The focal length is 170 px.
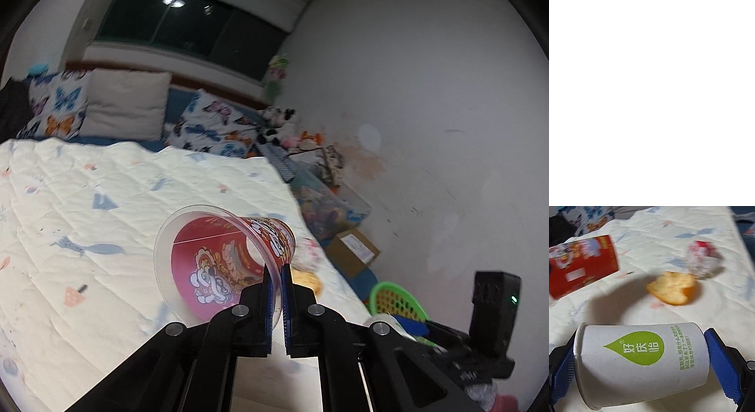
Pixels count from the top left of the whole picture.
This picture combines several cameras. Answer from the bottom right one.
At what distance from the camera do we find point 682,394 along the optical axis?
16.4 centimetres

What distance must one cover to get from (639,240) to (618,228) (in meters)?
0.15

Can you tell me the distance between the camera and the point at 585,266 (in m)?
0.20

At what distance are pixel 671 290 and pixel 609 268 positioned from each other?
0.296 feet

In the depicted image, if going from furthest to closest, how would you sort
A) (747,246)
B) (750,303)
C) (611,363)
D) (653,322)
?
(747,246) > (653,322) > (750,303) > (611,363)

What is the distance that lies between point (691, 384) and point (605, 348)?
0.06 meters

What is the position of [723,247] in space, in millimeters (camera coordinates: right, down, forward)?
(133, -109, 278)

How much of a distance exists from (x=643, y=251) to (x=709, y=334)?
0.29m

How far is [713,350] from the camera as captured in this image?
10.6cm

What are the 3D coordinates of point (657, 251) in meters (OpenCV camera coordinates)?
(0.011, -0.118, 0.341)

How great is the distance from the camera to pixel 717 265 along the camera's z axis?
23.4 centimetres

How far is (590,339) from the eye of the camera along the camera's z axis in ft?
0.32

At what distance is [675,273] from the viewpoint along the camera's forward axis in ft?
0.83

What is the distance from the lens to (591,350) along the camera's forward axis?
0.09 meters

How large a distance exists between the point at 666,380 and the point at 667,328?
3.5cm

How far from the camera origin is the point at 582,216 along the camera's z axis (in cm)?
144.1

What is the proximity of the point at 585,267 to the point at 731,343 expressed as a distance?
197 millimetres

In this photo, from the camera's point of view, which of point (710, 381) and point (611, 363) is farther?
point (710, 381)

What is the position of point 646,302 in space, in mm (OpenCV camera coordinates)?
(-8, -10, 263)

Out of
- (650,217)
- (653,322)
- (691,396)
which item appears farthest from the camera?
(650,217)

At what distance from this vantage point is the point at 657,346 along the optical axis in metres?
0.10

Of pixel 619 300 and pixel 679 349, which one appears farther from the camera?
pixel 619 300

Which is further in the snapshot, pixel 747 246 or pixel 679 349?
pixel 747 246
